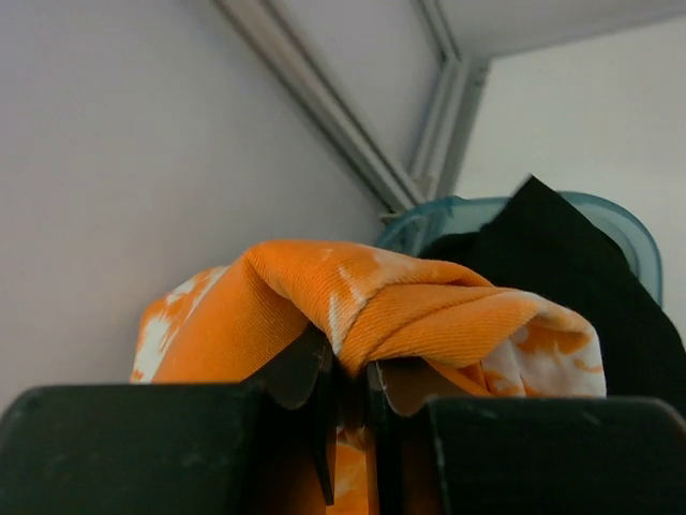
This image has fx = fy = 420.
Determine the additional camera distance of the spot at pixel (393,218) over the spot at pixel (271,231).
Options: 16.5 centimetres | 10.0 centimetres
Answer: 10.0 centimetres
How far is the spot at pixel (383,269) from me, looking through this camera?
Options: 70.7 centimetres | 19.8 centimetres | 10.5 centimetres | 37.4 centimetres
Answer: 10.5 centimetres
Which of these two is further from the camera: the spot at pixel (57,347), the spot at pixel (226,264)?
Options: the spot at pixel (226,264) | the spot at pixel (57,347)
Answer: the spot at pixel (226,264)
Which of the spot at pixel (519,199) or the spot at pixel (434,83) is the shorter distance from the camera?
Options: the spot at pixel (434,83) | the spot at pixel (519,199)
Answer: the spot at pixel (519,199)
